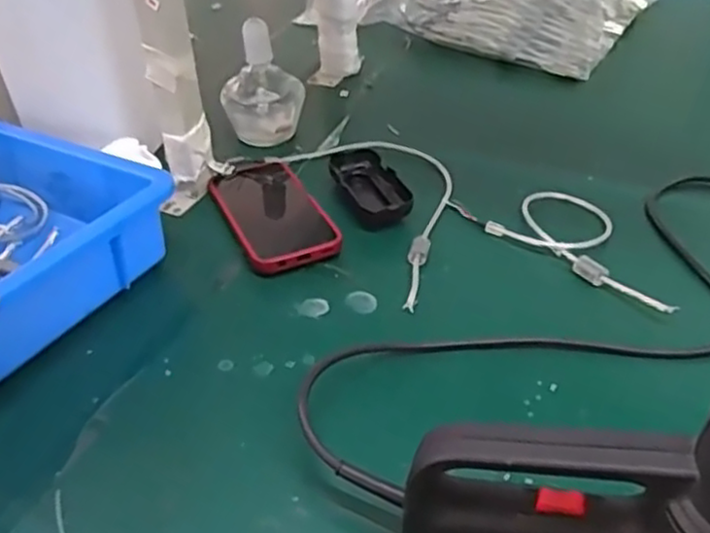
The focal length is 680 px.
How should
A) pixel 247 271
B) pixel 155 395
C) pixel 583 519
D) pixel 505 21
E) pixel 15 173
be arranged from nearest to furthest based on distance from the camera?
pixel 583 519, pixel 155 395, pixel 247 271, pixel 15 173, pixel 505 21

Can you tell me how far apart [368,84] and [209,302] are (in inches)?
17.05

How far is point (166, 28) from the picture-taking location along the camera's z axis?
22.78 inches

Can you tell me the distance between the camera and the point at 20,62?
2.118ft

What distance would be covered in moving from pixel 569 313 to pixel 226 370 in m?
0.268

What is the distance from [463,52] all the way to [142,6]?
0.482m

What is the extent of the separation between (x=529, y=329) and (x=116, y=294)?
0.327 meters

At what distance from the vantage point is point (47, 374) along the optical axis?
1.598ft

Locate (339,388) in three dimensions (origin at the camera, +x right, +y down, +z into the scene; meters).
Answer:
(-0.011, 0.083, 0.466)

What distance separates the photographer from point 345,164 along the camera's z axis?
0.683 m

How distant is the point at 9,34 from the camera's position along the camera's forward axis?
623mm

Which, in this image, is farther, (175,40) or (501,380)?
(175,40)

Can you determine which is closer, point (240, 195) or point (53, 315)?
point (53, 315)

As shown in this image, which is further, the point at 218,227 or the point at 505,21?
the point at 505,21

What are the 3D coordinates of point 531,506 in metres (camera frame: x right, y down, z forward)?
(0.088, 0.119, 0.344)

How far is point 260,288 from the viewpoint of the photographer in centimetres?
56.7

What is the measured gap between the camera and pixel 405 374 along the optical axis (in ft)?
1.599

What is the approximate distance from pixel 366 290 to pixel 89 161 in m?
0.265

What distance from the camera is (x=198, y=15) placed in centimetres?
119.8

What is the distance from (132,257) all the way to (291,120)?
10.74 inches

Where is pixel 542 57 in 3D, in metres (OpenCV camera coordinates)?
(0.235, -0.261, 0.869)

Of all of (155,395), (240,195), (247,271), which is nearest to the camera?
(155,395)

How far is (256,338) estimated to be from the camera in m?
0.519
